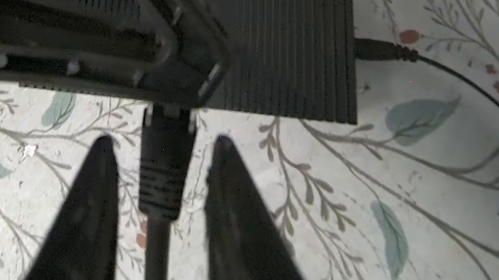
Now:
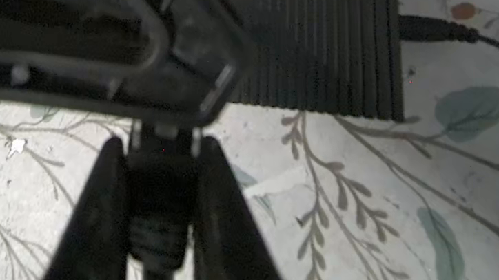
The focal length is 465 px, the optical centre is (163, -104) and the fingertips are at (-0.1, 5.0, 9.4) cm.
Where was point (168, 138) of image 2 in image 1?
[173, 117]
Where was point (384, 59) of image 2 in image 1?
[343, 74]
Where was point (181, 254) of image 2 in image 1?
[178, 207]
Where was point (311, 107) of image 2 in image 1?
[283, 113]
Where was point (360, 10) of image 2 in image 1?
[324, 33]
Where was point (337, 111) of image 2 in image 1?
[304, 116]
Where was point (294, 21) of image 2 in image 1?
[270, 41]
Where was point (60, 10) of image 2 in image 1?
[96, 24]
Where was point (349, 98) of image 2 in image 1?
[313, 105]
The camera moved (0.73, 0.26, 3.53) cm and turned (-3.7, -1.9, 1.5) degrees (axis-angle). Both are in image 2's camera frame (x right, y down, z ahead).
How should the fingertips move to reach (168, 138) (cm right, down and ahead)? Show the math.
Same point in image 1: (173, 117)
Lens distortion: small
Without the rotation = (173, 117) rotated by (3.7, 1.9, -1.5) degrees = (193, 81)
Parallax in y = 81 - 138 = -57 px
Pixels from centre = 81 - (-104) = 185 px
Depth = (focal length · move down - pixels from centre · move ahead) / parallax = (465 · 0.26 - 185 · 3.53) / (-57) = (120.9 - 653.05) / (-57) = -532.15 / (-57) = 9.3 cm
Right of the camera ≈ 0.1 cm
Down from the camera ≈ 4.6 cm
Offset = (right, down, depth) - fingertips = (0.1, 4.6, 9.3) - (-0.1, 5.0, 9.4) = (0.2, -0.4, -0.1) cm
Between the fingers? yes
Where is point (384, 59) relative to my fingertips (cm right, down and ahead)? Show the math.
Same point in image 1: (343, 74)
Lens distortion: small
Without the rotation = (343, 74) rotated by (3.7, 1.9, -1.5) degrees = (361, 38)
Parallax in x = 361 - 384 = -23 px
Pixels from centre = 361 - 163 = 198 px
Depth = (focal length · move right - pixels from centre · move ahead) / parallax = (465 · 0.73 - 198 · 3.53) / (-23) = (339.45 - 698.94) / (-23) = -359.49 / (-23) = 15.6 cm
Right of the camera ≈ 7.5 cm
Down from the camera ≈ 5.2 cm
Offset = (right, down, depth) - fingertips = (7.5, 5.2, 15.6) - (-0.1, 5.0, 9.4) = (7.6, 0.2, 6.2) cm
Between the fingers? no
